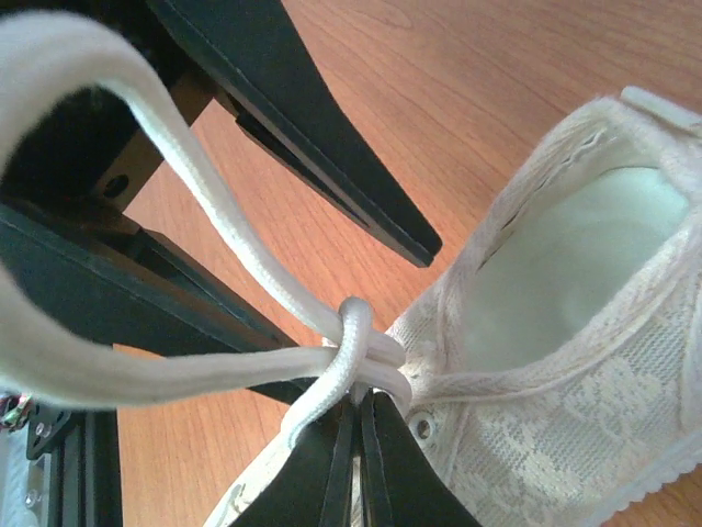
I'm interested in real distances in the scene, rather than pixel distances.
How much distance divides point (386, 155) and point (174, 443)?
213 millimetres

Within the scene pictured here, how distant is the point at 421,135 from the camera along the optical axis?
23.2 centimetres

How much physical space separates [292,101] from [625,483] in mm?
103

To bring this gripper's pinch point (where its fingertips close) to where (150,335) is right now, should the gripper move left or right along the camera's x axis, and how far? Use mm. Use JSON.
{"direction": "left", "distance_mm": 35}

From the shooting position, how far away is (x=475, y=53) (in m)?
0.231

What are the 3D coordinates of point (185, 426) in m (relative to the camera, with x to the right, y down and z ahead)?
(-0.100, 0.099, 0.259)

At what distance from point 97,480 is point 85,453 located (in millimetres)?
34

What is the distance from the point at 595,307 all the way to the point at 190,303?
92 millimetres

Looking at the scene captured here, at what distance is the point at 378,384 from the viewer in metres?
0.089

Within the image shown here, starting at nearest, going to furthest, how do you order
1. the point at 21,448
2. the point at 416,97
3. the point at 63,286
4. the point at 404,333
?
the point at 63,286, the point at 404,333, the point at 416,97, the point at 21,448

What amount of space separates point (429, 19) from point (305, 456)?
275mm

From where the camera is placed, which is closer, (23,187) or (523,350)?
(23,187)

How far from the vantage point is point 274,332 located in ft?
0.311

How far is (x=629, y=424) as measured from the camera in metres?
0.086

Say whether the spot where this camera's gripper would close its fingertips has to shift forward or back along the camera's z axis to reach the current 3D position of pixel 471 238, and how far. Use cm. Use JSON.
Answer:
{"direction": "forward", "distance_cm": 1.9}

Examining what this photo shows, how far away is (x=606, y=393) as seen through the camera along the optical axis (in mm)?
86

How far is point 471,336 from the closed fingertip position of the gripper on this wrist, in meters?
0.037

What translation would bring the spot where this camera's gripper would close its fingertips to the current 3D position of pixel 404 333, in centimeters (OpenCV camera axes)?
(1.4, -1.4, 2.8)

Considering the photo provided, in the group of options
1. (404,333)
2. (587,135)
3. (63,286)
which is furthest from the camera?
(404,333)

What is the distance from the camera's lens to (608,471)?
0.291 ft

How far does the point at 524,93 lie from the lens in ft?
0.665

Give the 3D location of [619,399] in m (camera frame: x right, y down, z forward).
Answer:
(0.054, 0.027, 0.086)

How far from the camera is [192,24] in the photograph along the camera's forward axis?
64 millimetres

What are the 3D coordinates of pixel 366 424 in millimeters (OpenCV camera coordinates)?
(3, 28, 76)

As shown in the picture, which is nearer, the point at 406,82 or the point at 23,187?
the point at 23,187

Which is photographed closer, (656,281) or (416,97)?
(656,281)

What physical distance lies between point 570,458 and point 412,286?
0.382 ft
